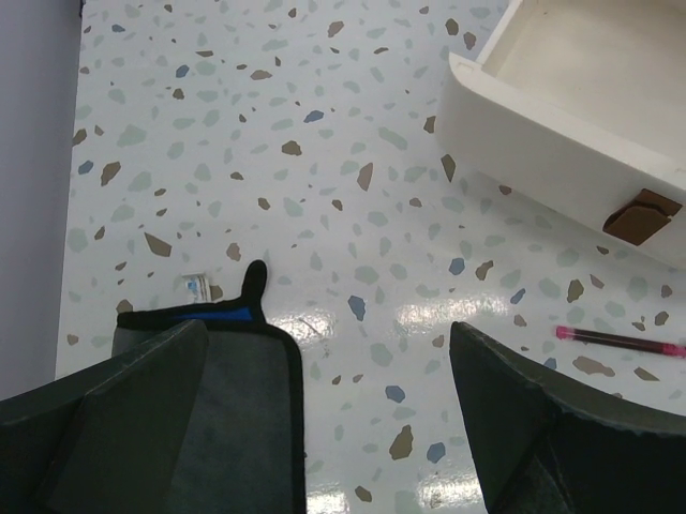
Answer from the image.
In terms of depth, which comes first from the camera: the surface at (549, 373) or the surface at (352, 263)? The surface at (549, 373) sits closer.
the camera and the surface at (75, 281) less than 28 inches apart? Yes
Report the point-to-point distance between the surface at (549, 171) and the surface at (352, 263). 6.5 inches
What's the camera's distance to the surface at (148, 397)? About 4.1 inches.
